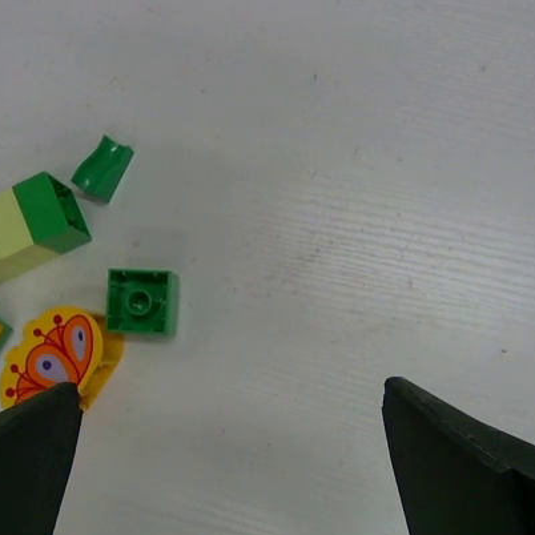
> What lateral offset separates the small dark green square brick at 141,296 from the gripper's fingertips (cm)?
Left: 4.9 cm.
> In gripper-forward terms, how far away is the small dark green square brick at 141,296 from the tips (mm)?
103 mm.
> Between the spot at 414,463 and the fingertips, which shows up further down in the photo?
The spot at 414,463.
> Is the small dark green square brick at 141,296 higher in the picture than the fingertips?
Yes.
